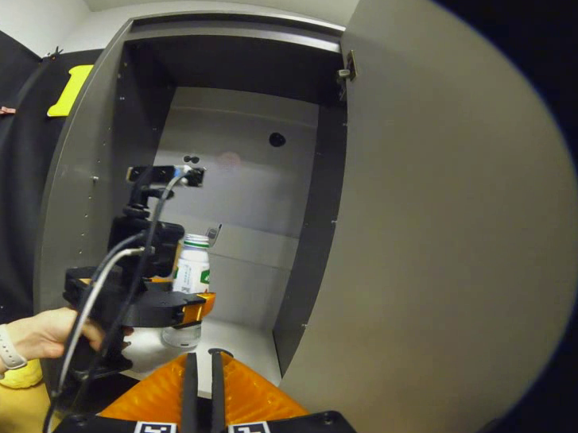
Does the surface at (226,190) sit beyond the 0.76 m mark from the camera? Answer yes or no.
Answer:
No.
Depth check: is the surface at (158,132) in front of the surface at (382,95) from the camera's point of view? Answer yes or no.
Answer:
No.
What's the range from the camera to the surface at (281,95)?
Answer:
Approx. 0.571 m.
